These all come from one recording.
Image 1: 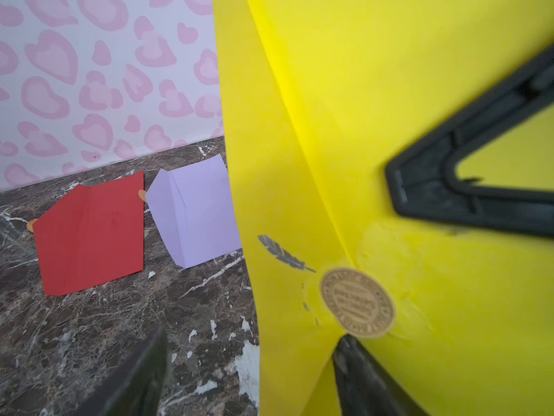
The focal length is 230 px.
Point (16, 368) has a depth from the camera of 22.5cm.
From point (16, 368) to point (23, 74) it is 42.9cm.
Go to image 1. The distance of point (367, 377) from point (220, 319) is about 23.0cm.
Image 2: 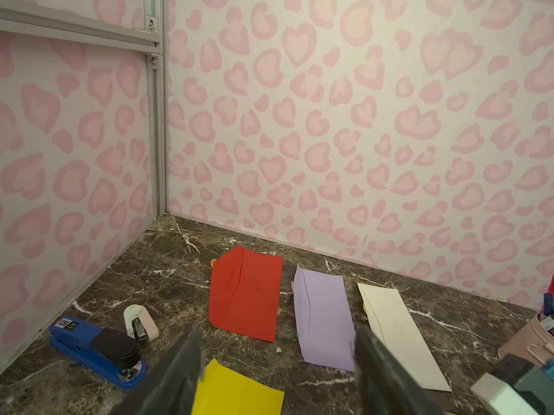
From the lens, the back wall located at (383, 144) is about 55.4cm away.
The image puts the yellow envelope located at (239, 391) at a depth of 34.7cm.
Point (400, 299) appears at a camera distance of 58.1cm.
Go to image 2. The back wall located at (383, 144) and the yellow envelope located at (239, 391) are 54.6cm apart.
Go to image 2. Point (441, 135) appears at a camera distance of 53.1cm.
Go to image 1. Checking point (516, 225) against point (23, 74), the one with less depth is point (516, 225).
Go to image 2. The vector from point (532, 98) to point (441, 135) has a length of 16.9cm.
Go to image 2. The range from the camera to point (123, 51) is 44.1cm.
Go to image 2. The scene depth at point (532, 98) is 47.8cm.
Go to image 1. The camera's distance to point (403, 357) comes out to 8.1cm.
